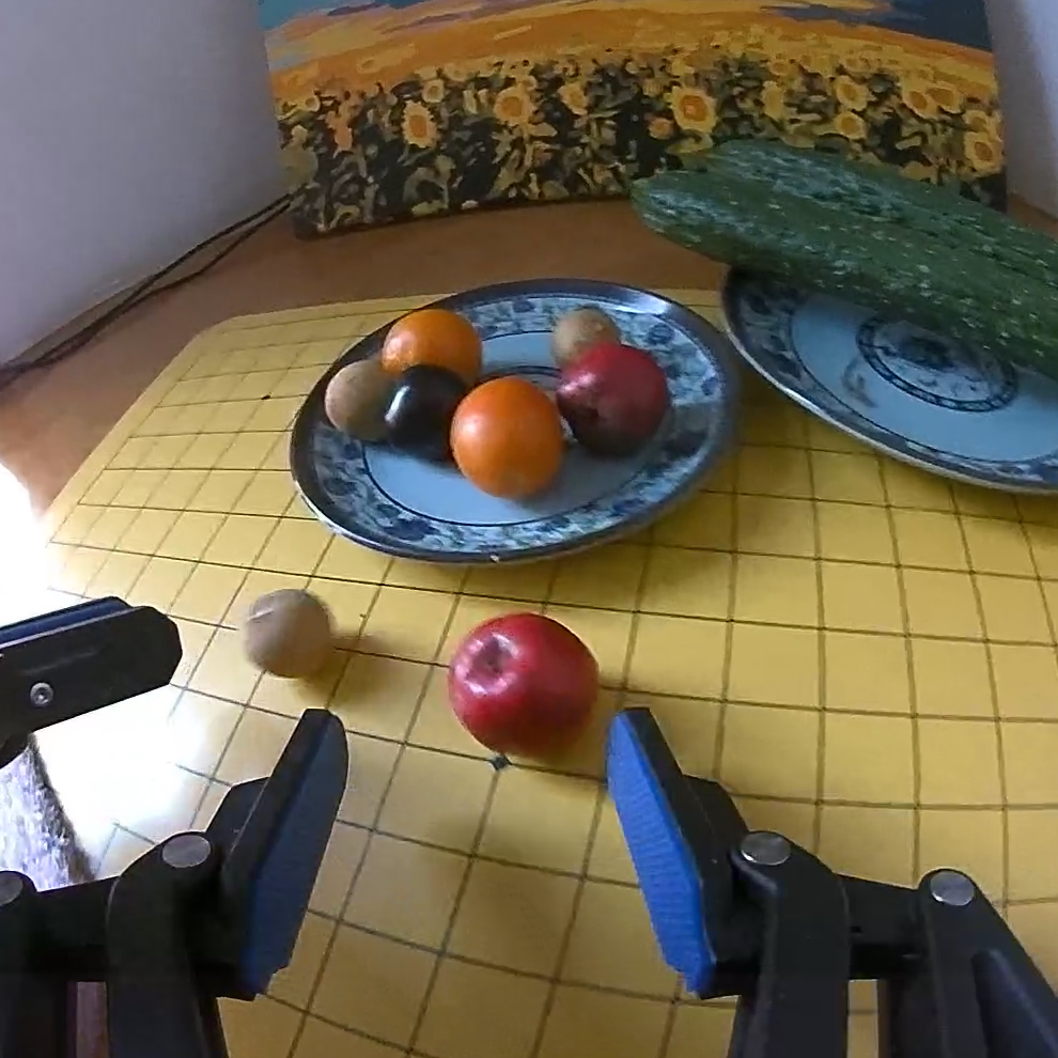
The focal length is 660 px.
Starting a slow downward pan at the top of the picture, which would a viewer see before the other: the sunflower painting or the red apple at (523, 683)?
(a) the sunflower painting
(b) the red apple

(a)

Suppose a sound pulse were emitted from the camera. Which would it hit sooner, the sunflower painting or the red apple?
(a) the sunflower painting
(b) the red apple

(b)

